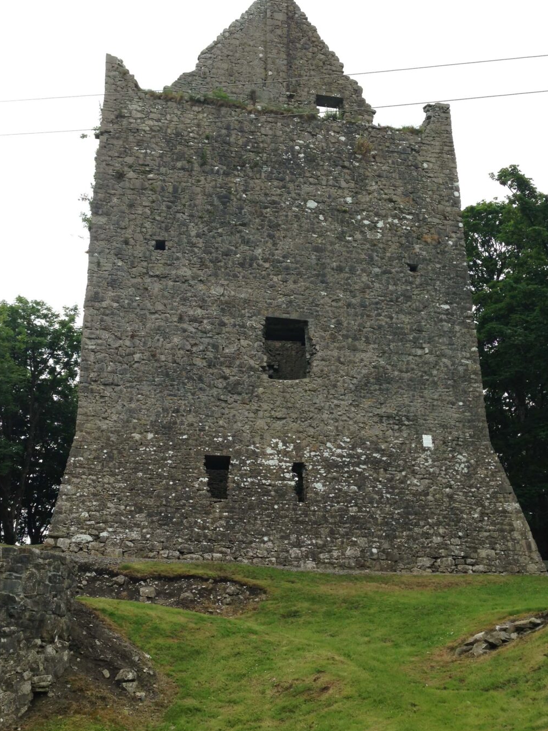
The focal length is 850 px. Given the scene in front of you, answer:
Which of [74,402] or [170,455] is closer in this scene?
[170,455]

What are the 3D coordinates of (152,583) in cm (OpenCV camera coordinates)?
(-219, 391, 1522)

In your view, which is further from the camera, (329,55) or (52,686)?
(329,55)

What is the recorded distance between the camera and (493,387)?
26.4 m

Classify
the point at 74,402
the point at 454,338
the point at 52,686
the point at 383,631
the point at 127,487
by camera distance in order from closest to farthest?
1. the point at 52,686
2. the point at 383,631
3. the point at 127,487
4. the point at 454,338
5. the point at 74,402

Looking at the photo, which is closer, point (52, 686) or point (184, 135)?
point (52, 686)

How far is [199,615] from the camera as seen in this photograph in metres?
13.8

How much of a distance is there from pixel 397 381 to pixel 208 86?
8.83 metres

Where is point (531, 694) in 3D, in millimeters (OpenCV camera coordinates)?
(3113, 3973, 10172)

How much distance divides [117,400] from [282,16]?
1170cm

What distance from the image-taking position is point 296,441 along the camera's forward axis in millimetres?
18010

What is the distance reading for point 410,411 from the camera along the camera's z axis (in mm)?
18984

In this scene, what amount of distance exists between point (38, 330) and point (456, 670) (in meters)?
19.9

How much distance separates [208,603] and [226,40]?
14428mm

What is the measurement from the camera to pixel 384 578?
1667 cm

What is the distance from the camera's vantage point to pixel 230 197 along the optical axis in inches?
784

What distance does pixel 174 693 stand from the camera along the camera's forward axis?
11094 mm

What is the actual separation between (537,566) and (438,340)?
552 cm

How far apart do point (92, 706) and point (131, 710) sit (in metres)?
0.50

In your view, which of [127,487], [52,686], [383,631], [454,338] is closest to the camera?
[52,686]

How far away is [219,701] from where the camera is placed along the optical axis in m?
11.0

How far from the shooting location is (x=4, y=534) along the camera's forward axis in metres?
26.3

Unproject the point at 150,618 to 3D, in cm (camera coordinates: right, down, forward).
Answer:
(-190, 391, 1303)
